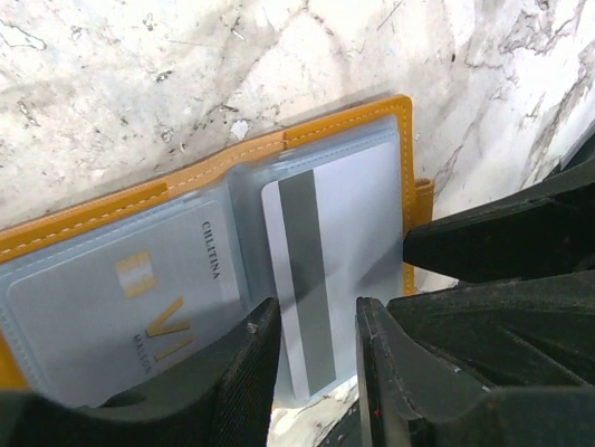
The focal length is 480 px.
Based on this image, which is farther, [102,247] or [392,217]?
[392,217]

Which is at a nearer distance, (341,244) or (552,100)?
(341,244)

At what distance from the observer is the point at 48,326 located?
0.371 feet

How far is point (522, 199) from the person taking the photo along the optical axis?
0.537 feet

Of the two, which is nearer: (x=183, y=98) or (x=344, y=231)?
(x=183, y=98)

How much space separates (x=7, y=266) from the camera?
10.6 centimetres

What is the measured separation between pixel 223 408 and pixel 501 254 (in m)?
0.134

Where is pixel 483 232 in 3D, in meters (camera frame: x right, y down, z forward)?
(0.069, 0.003, 0.172)

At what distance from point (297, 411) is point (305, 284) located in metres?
0.074

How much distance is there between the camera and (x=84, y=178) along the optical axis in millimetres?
119

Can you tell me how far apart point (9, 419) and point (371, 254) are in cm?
15.1

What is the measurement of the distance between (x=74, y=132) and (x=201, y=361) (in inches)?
2.40

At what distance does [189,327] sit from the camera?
0.455ft

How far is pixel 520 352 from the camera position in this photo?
144 mm

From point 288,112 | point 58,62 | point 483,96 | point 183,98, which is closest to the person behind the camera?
point 58,62

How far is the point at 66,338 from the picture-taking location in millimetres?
116

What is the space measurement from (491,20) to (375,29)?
85mm

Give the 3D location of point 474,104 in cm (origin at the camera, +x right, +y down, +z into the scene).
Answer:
(8.8, -5.8, 23.3)

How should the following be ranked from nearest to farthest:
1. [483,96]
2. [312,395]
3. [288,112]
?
[288,112] → [312,395] → [483,96]

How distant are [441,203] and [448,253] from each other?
6.0cm

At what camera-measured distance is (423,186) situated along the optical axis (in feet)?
0.671

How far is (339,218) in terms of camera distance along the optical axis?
0.534 ft

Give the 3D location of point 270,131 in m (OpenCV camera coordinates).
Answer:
(-0.008, -0.028, 0.153)
